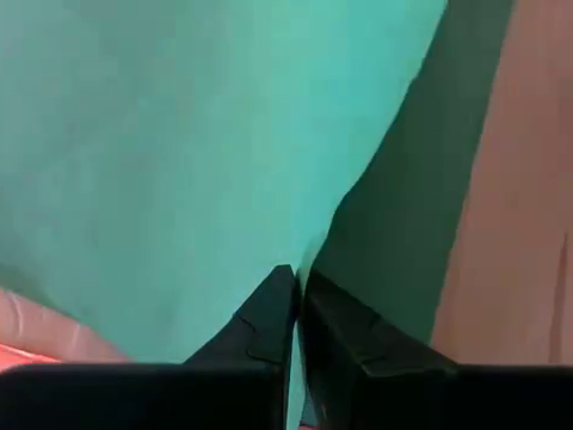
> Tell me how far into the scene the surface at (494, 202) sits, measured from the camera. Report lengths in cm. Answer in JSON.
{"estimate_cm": 14.8}
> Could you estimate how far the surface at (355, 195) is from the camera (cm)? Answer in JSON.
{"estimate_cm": 15.0}
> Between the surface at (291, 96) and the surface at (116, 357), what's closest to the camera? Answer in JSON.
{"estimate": "surface at (116, 357)"}
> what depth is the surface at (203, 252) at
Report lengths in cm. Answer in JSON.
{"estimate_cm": 14.7}
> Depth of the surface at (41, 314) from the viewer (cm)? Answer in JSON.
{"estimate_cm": 13.7}
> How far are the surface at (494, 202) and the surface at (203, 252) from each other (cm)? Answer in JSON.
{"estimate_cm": 11.0}
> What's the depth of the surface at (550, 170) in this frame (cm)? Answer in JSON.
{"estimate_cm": 15.1}
